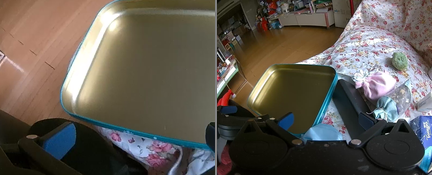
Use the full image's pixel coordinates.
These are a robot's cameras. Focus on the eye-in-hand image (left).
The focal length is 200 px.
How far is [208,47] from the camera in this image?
0.232m

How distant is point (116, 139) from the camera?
0.900ft

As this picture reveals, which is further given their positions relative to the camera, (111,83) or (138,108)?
(111,83)

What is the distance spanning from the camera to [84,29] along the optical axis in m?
0.934

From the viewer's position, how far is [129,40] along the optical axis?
301 mm

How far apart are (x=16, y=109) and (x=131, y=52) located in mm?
777

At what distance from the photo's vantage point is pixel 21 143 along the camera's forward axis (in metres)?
0.087

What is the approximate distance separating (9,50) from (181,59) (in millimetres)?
1145

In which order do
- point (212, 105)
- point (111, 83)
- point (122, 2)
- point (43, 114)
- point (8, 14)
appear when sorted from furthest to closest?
point (8, 14) > point (43, 114) > point (122, 2) > point (111, 83) > point (212, 105)

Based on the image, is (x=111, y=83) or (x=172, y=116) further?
(x=111, y=83)

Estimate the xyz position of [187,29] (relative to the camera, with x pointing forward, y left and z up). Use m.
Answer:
(0.258, -0.110, 0.081)

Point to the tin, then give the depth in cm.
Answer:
(183, 68), 23.8 cm

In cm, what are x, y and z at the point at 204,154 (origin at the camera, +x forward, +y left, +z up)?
(18.9, -10.0, -7.3)

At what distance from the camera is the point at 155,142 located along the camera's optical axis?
24.6 cm

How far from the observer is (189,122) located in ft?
0.683

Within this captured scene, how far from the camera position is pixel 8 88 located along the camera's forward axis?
98.2 cm

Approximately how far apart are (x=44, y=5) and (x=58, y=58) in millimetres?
519

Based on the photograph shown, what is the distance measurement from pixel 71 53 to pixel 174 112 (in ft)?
2.413
